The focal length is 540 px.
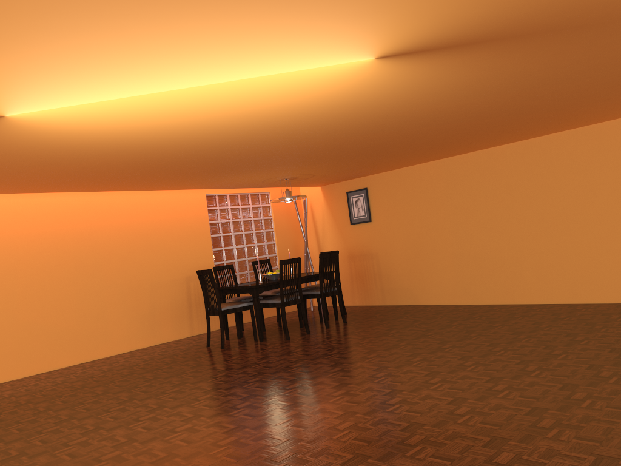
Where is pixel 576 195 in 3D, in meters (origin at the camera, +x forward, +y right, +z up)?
(5.28, 2.61, 0.37)

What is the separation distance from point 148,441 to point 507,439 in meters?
1.79

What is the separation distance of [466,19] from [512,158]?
3938 millimetres

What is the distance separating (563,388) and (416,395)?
2.52ft

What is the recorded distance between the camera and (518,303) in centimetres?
578

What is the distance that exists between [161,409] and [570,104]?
3619 mm

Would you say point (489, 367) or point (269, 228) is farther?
point (269, 228)

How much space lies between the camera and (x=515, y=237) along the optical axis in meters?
5.75

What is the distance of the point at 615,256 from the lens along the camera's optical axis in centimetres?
508

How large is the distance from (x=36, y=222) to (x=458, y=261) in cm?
456

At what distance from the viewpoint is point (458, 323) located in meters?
5.12

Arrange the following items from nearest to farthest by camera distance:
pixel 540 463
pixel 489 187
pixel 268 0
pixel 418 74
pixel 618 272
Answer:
pixel 268 0, pixel 540 463, pixel 418 74, pixel 618 272, pixel 489 187

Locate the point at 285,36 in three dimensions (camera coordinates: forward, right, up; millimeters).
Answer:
(2024, -92, 738)

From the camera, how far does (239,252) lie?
7125mm

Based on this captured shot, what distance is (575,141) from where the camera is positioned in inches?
206

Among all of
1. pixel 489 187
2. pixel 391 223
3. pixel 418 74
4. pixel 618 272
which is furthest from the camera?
pixel 391 223

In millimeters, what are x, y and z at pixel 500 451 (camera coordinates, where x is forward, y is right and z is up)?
(2172, 768, -883)

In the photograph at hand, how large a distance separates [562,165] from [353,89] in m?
3.37

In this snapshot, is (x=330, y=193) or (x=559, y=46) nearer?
(x=559, y=46)

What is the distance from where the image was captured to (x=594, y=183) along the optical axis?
203 inches

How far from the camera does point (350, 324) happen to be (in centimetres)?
586

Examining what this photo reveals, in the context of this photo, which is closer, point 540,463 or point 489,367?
point 540,463

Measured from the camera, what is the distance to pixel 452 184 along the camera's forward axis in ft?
20.4
